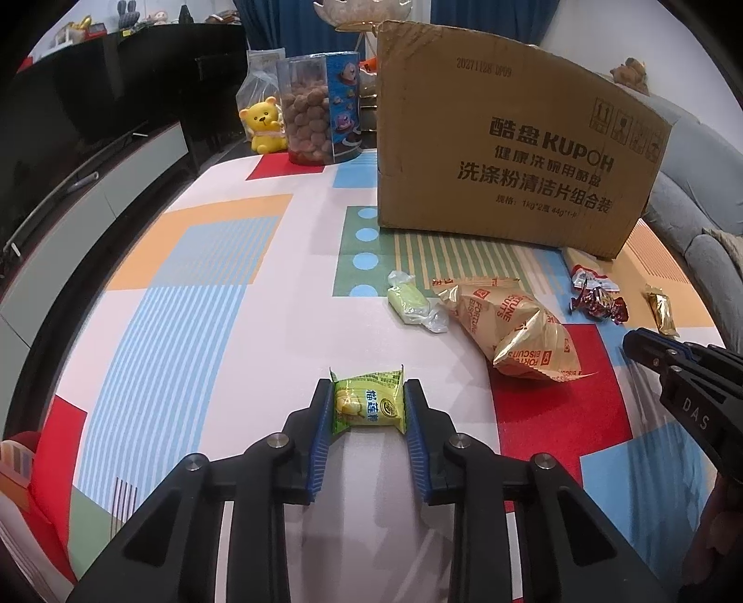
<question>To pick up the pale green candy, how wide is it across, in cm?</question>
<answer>Around 1.8 centimeters, I'd say.</answer>
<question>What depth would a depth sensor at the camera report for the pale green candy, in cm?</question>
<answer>I'd estimate 15.5 centimeters.</answer>
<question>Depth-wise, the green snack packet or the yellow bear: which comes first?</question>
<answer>Looks like the green snack packet.</answer>
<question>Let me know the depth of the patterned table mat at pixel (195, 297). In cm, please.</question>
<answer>The patterned table mat sits about 17.3 centimeters away.</answer>
